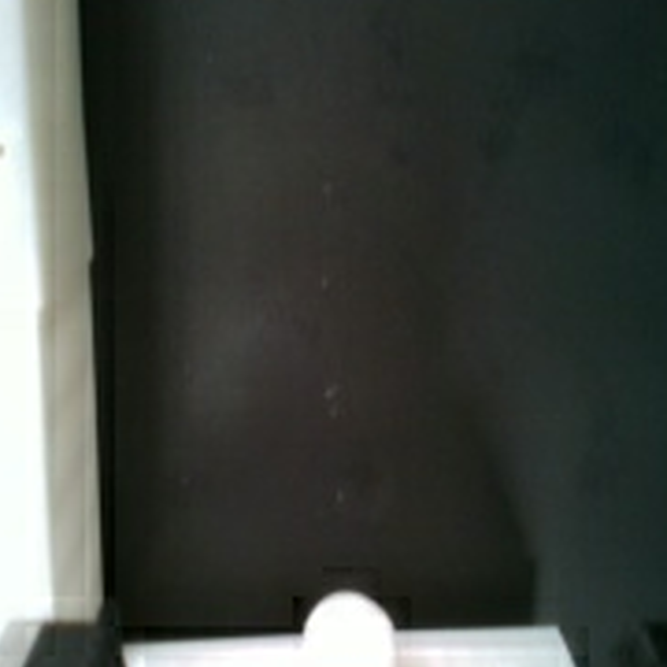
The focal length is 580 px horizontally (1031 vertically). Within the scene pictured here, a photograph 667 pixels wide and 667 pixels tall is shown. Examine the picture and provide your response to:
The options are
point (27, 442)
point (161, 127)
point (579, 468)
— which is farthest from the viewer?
point (579, 468)

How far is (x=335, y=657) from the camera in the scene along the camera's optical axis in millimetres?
111

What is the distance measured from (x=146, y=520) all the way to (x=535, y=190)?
104 millimetres

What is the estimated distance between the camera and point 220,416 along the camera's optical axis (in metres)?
0.141

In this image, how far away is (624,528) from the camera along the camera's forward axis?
0.154m

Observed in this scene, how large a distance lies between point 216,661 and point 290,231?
0.058m

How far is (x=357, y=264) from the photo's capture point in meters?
0.139

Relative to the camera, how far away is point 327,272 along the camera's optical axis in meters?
0.138

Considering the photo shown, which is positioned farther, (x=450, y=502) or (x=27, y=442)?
(x=450, y=502)

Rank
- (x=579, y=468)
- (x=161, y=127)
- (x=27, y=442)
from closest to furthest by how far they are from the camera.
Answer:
(x=27, y=442), (x=161, y=127), (x=579, y=468)

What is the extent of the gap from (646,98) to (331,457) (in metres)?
0.089

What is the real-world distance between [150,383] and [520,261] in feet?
0.296

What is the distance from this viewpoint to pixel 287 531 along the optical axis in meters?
0.146

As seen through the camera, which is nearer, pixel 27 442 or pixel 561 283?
pixel 27 442

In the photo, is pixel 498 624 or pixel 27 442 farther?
pixel 498 624

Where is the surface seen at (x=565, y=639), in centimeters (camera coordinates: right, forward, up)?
(6.2, 15.7, -4.6)

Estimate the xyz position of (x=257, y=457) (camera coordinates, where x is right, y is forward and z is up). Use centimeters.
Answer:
(-1.9, 14.3, -1.7)

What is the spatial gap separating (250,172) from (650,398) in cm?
10.6

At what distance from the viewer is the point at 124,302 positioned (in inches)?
5.31

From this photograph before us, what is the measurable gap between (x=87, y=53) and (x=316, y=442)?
0.234ft

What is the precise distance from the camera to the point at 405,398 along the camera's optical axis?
14.4cm

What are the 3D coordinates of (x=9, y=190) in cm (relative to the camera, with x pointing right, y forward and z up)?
(-5.6, 10.2, 1.4)

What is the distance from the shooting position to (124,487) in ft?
0.461
